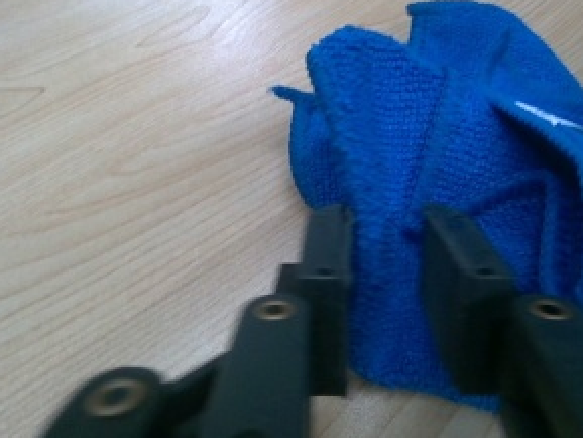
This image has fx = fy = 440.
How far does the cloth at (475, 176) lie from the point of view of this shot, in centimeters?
10.1 cm or so.
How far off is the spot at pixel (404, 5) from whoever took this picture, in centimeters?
About 19.7 cm from the camera.
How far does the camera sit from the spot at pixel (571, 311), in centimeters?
I'd say 6.4 cm.
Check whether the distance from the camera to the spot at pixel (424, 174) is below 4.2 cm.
no
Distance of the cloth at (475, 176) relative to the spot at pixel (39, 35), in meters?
~0.176 m
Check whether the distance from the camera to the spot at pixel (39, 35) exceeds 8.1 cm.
yes
